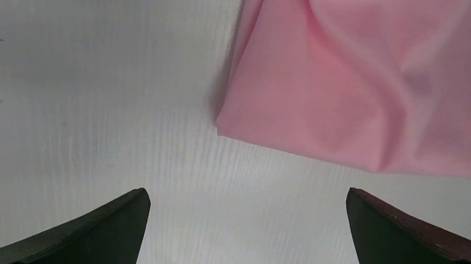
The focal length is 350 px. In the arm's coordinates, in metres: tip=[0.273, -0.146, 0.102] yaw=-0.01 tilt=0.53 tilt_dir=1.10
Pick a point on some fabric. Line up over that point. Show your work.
Fabric: at (377, 47)
Spot straight below the gripper: (204, 126)
Offset right in the image: about 0.114 m
Offset up in the image: about 0.049 m
Image right, in the arm's axes = (cos(yaw), sin(yaw)) = (cos(-0.01), sin(-0.01)) = (1.000, -0.010)
Image up, in the arm's axes = (-sin(yaw), cos(yaw)) = (0.010, 1.000)
Move = offset right * image right + offset up * image up = 0.114 * (1.000, -0.010) + 0.049 * (0.010, 1.000) = (0.114, 0.048) m
Target = tip + move = (0.273, -0.146) + (0.114, 0.048) = (0.387, -0.098) m
Distance to move = sqrt(0.114^2 + 0.048^2) = 0.124 m
Lined up before moving (within 0.02 m)? 0.124 >= 0.02, so no
